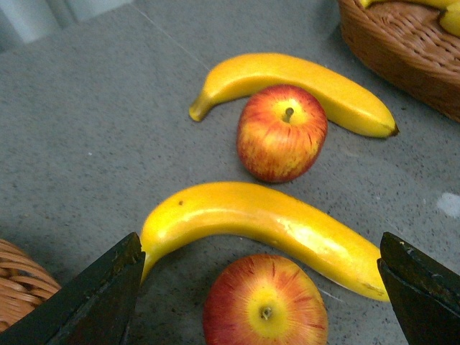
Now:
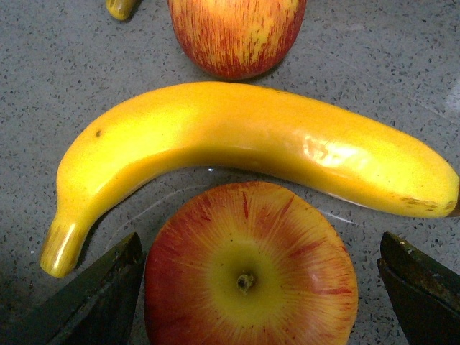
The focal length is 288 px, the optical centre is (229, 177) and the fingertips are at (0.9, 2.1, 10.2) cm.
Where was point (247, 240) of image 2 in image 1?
[271, 289]
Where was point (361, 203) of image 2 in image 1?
[338, 282]
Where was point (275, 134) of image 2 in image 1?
[291, 227]
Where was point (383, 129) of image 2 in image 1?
[357, 238]
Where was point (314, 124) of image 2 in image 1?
[315, 226]
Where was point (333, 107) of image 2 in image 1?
[328, 216]
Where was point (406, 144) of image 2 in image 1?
[369, 249]
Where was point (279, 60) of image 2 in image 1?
[299, 175]
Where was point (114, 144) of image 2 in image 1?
[189, 212]
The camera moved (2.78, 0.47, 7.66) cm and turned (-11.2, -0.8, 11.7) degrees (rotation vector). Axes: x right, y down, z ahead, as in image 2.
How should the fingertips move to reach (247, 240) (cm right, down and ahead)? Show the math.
Match in image 1: (271, 289)
Lens distortion: small
With the camera's turn undone = (271, 289) rotated by (11.2, 0.8, -11.7) degrees = (288, 218)
Disparity in x = 288 - 247 = 41 px
Pixels from centre = 288 - 229 = 59 px
Depth = (focal length * move right - pixels from centre * move ahead) / disparity = (288 * 2.78 - 59 * 7.66) / 41 = (800.64 - 451.94) / 41 = 348.7 / 41 = 8.5 cm
Right of the camera = (x - centre x) * depth / focal length = (247 - 229) * 8.5 / 288 = 0.5 cm
Down from the camera = (y - centre y) * depth / focal length = (240 - 177) * 8.5 / 288 = 1.9 cm
Offset = (right, down, depth) - fingertips = (0.5, 1.9, 8.5) - (0.9, 2.1, 10.2) = (-0.4, -0.2, -1.7) cm
If I closed now, would that point be between the fingertips? maybe
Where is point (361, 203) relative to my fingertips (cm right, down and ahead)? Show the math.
Match in image 1: (338, 282)
Lens distortion: small
With the camera's turn undone = (338, 282) rotated by (11.2, 0.8, -11.7) degrees = (351, 199)
Disparity in x = 351 - 361 = -10 px
Pixels from centre = 351 - 229 = 122 px
Depth = (focal length * move right - pixels from centre * move ahead) / disparity = (288 * 2.78 - 122 * 7.66) / (-10) = (800.64 - 934.52) / (-10) = -133.88 / (-10) = 13.4 cm
Right of the camera = (x - centre x) * depth / focal length = (361 - 229) * 13.4 / 288 = 6.1 cm
Down from the camera = (y - centre y) * depth / focal length = (203 - 177) * 13.4 / 288 = 1.2 cm
Offset = (right, down, depth) - fingertips = (6.1, 1.2, 13.4) - (0.9, 2.1, 10.2) = (5.2, -0.9, 3.2) cm
If I closed now, would that point be between the fingertips? no
